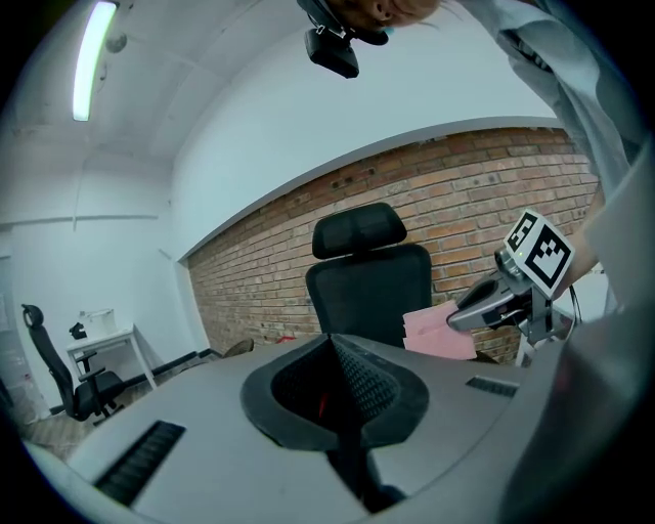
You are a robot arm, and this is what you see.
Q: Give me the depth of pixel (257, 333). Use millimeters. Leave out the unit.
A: 1208
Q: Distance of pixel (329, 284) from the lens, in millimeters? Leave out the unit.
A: 677
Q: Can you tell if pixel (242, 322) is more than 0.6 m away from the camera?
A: Yes.
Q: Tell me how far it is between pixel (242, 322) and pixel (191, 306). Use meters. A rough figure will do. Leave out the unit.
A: 1.33
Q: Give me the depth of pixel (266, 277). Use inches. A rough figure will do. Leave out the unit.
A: 42
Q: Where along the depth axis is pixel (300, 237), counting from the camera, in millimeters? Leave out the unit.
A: 894
